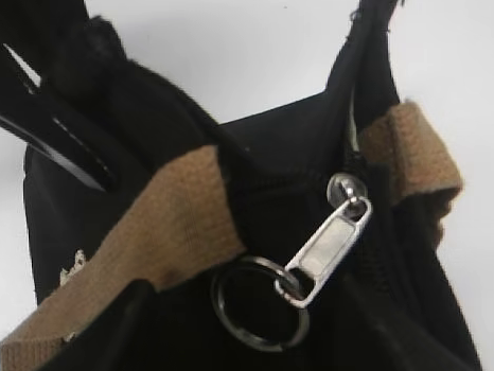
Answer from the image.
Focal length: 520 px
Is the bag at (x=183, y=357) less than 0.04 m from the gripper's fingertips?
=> Yes
